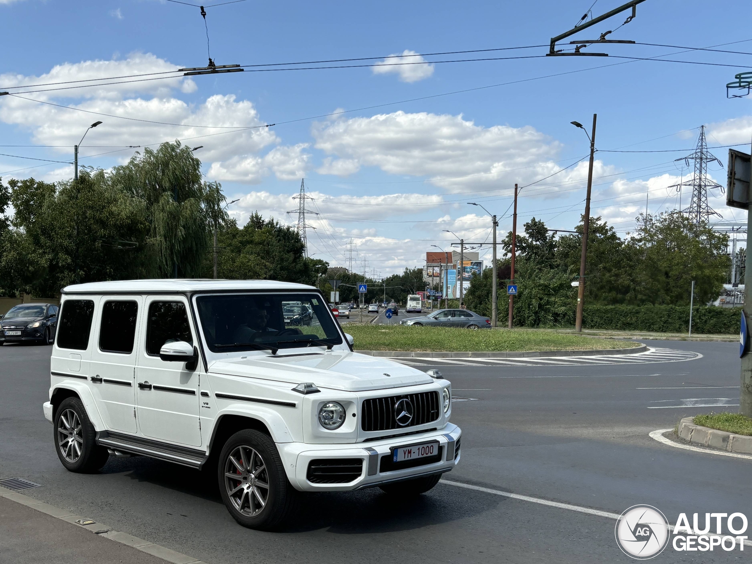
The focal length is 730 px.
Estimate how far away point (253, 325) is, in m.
6.273
